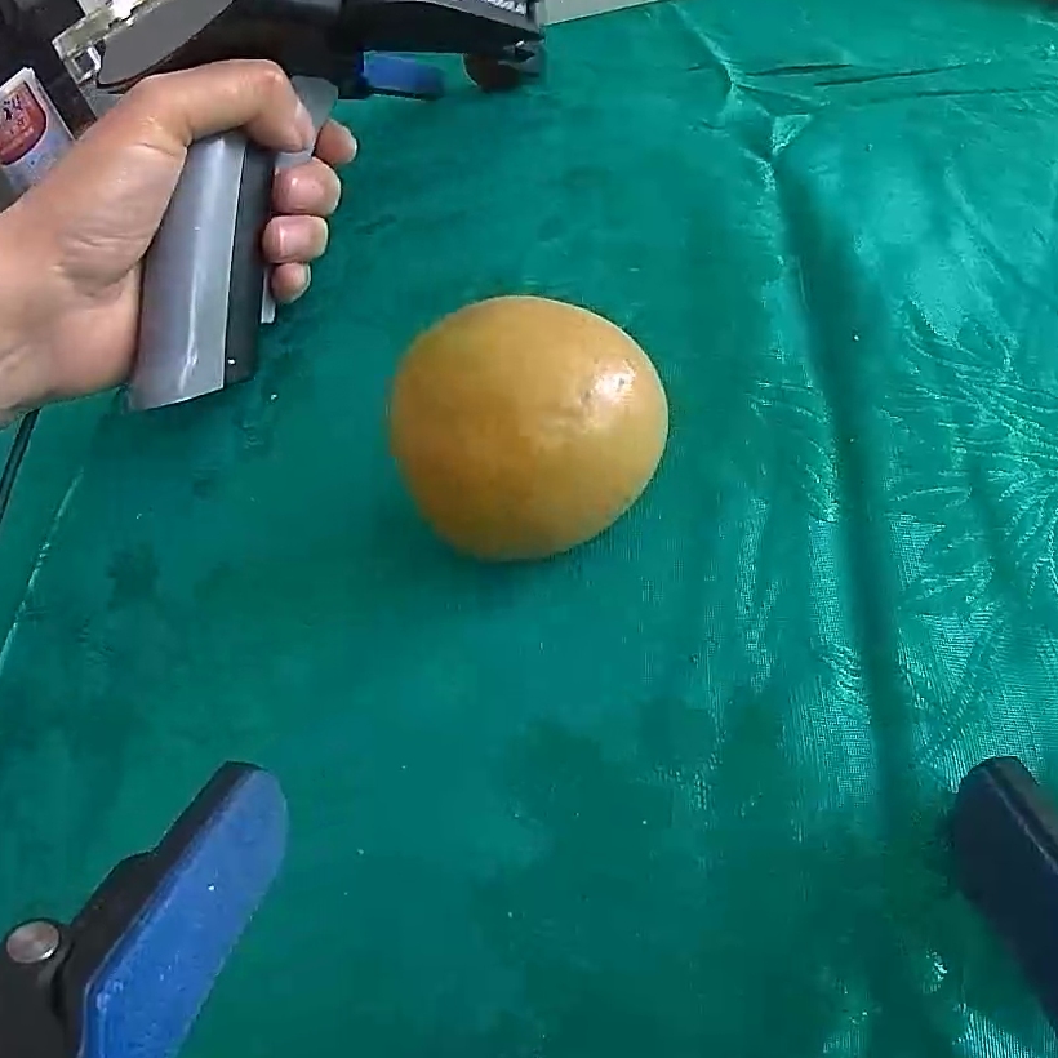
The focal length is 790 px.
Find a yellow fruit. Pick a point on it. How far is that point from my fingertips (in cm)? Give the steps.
Where the fingertips would meet: pixel (619, 755), depth ≈ 12.9 cm
Yellow fruit: pixel (528, 427), depth ≈ 13.0 cm
Ahead = object depth − fingertip depth = 13.0 − 12.9 = 0.1 cm
Right of the fingertips ≈ -1.5 cm
Down from the fingertips ≈ -5.5 cm
Distance = √(ahead² + right² + down²) = √(0.1² + (-1.5)² + (-5.5)²) = 5.7 cm
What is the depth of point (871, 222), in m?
0.192
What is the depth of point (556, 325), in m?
0.135
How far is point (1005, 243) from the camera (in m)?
0.176
